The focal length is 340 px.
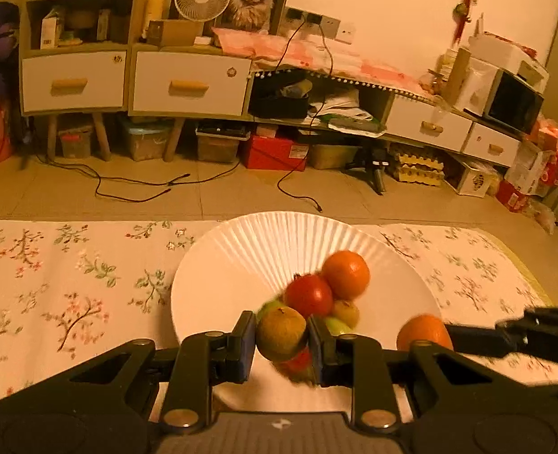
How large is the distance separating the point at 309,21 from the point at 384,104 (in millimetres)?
442

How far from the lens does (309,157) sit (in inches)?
50.60

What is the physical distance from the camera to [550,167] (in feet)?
4.62

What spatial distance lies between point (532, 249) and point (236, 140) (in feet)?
4.76

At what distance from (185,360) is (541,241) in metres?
1.94

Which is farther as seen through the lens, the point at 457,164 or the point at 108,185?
the point at 457,164

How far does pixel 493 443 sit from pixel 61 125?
1.25 m

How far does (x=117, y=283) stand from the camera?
25.3 centimetres

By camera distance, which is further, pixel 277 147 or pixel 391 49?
pixel 391 49

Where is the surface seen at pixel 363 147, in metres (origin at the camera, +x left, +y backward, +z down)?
(-0.338, -1.297, -0.323)

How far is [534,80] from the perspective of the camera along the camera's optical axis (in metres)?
1.19

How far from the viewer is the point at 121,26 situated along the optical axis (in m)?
0.86

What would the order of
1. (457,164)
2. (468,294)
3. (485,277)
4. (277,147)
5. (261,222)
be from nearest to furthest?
(261,222) < (468,294) < (485,277) < (277,147) < (457,164)

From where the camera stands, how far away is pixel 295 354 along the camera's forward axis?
0.13m

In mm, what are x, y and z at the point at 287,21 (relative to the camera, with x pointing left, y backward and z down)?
(-31, -1129, -799)

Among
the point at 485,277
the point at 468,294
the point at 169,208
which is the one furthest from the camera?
the point at 169,208

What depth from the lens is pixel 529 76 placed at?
1.17 metres

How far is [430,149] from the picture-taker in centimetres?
141.6

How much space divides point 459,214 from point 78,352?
4.830 feet

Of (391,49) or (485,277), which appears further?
(391,49)

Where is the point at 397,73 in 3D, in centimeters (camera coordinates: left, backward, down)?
(-46.9, -117.4, -61.6)

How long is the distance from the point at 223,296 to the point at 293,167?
103.7 centimetres

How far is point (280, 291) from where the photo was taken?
0.28 meters
